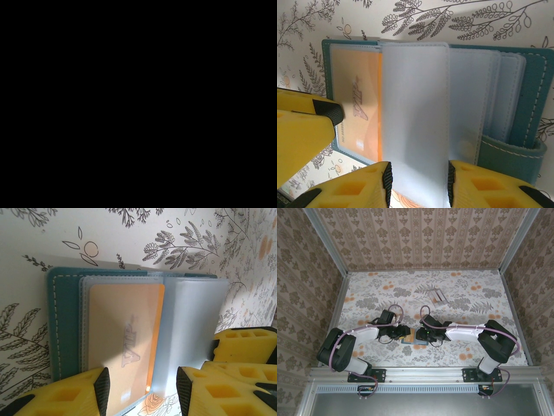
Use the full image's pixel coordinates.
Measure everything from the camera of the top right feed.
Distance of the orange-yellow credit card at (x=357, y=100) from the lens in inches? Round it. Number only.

5

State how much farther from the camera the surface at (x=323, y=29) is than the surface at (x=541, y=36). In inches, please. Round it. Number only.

3

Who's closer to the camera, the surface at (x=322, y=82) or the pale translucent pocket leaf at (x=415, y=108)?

pale translucent pocket leaf at (x=415, y=108)

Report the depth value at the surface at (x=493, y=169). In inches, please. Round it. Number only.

3

